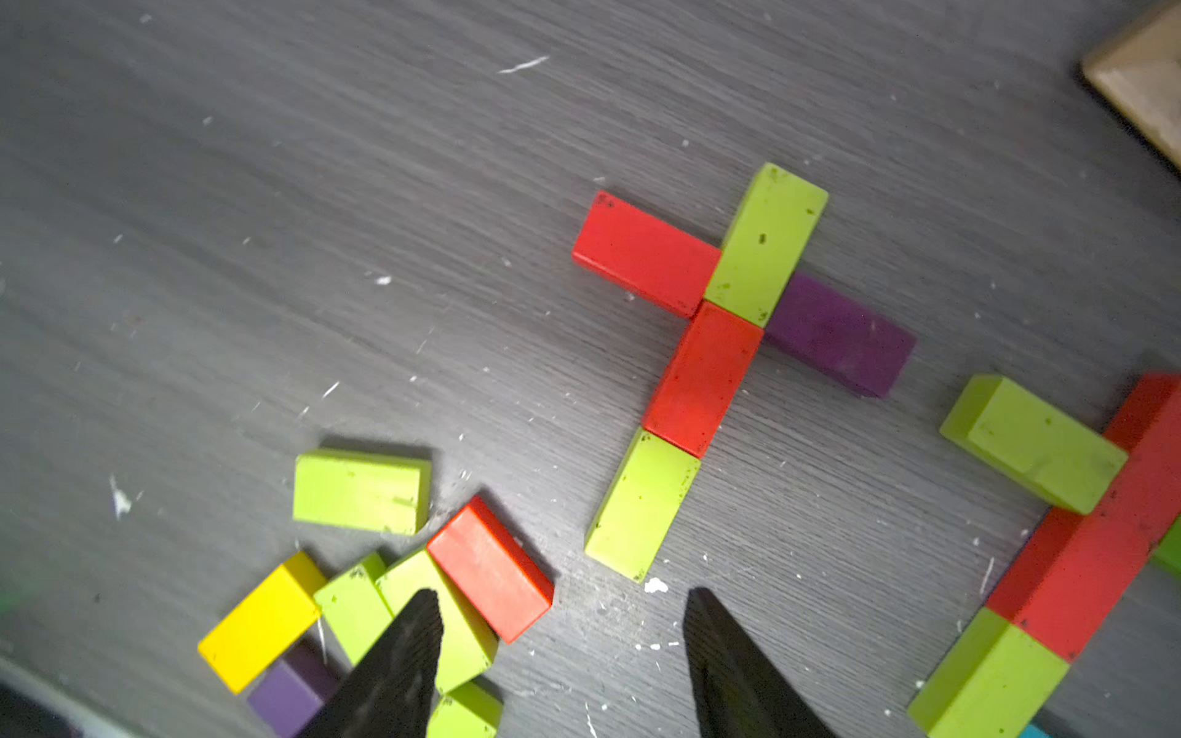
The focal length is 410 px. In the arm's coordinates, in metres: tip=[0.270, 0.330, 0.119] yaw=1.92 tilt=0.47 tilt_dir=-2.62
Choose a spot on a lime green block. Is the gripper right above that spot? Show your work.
Lime green block: pixel (998, 674)
Where the gripper would land: (589, 483)
Error right in the image ≈ 0.175 m
Error up in the image ≈ -0.068 m
Image right, in the arm's axes = (cos(yaw), sin(yaw)) = (cos(1.92), sin(1.92)) = (-0.342, 0.940)
Image up, in the arm's axes = (-sin(yaw), cos(yaw)) = (-0.940, -0.342)
Move = error right × image right + error up × image up = 0.175 × (-0.342, 0.940) + (-0.068) × (-0.940, -0.342) = (0.004, 0.188) m
Goal = tip + move = (0.270, 0.330) + (0.004, 0.188) = (0.274, 0.518) m
Length of the move = √(0.004² + 0.188²) = 0.188 m
Lined up (within 0.02 m)? 0.188 ≥ 0.02, so no
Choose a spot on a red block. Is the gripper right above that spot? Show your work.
Red block: pixel (629, 247)
Where the gripper would land: (589, 483)
Error right in the image ≈ 0.017 m
Error up in the image ≈ 0.101 m
Image right, in the arm's axes = (cos(yaw), sin(yaw)) = (cos(1.92), sin(1.92)) = (-0.342, 0.940)
Image up, in the arm's axes = (-sin(yaw), cos(yaw)) = (-0.940, -0.342)
Move = error right × image right + error up × image up = 0.017 × (-0.342, 0.940) + 0.101 × (-0.940, -0.342) = (-0.101, -0.019) m
Goal = tip + move = (0.270, 0.330) + (-0.101, -0.019) = (0.169, 0.311) m
Length of the move = √((-0.101)² + (-0.019)²) = 0.103 m
Lined up (within 0.02 m)? 0.103 ≥ 0.02, so no
